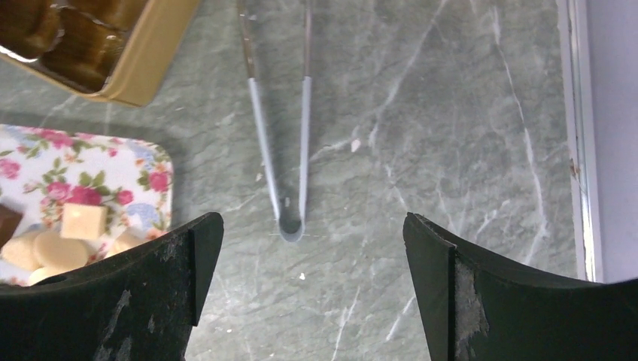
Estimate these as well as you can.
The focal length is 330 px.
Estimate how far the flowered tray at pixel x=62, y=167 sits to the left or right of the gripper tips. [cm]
20.5 cm left
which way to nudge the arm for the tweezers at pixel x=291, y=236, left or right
left
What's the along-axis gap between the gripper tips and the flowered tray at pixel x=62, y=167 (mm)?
91 mm
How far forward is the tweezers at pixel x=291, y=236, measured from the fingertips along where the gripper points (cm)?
6.2 cm
